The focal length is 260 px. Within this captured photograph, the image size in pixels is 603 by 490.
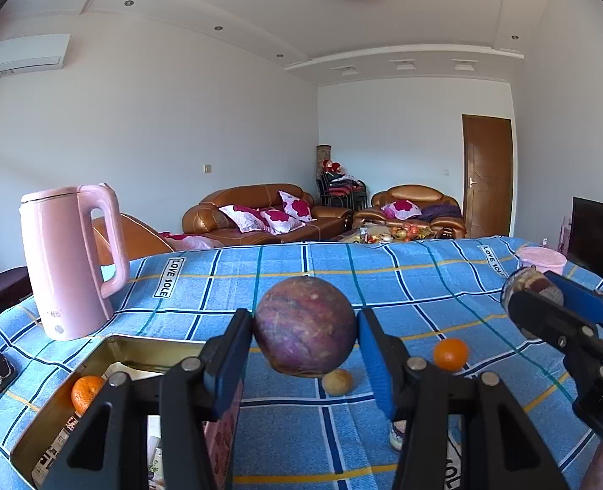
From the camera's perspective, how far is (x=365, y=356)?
0.324 feet

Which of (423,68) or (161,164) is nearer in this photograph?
(161,164)

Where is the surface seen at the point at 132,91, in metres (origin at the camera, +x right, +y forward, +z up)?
(-1.569, 1.696, 1.426)

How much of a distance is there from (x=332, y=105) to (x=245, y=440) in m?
4.960

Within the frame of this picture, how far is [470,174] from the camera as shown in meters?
3.386

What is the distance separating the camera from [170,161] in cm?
223.1

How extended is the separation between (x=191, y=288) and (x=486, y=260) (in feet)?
1.805

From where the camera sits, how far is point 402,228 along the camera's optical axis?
2053 mm

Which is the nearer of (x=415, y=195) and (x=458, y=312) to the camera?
(x=458, y=312)

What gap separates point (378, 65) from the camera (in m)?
3.190

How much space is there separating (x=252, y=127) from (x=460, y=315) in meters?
3.378

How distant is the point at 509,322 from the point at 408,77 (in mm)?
4623

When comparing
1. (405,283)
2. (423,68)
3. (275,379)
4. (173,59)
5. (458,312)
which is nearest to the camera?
(275,379)

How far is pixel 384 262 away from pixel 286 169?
3.593m

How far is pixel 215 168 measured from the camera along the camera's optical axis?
8.966 ft

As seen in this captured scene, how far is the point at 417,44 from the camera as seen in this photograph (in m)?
2.456

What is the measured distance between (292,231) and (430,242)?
216.9 centimetres

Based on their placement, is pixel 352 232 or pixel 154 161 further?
pixel 352 232

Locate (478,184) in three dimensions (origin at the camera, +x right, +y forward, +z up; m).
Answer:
(2.827, 3.356, 0.986)

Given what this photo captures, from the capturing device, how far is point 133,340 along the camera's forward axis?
8.28 inches

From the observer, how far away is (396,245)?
470mm

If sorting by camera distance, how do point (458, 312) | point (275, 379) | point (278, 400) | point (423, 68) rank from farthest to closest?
point (423, 68) > point (458, 312) > point (275, 379) > point (278, 400)

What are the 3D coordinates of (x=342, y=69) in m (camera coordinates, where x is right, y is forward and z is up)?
(0.655, 3.472, 2.858)
